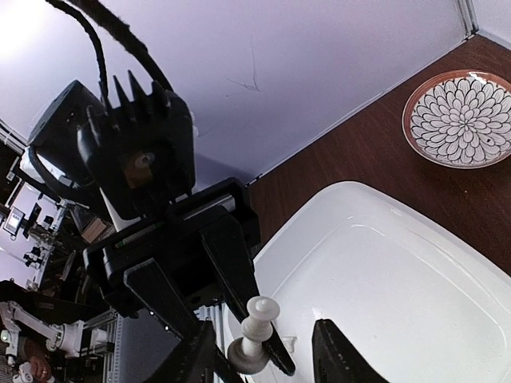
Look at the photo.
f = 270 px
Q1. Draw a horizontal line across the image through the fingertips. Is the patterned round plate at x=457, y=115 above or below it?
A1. above

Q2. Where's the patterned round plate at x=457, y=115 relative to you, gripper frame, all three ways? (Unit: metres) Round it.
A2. right: 0.32 / up: 0.06 / forward: 0.30

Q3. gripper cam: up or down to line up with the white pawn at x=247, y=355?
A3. down

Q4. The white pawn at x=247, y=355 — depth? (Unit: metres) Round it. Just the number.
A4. 0.10

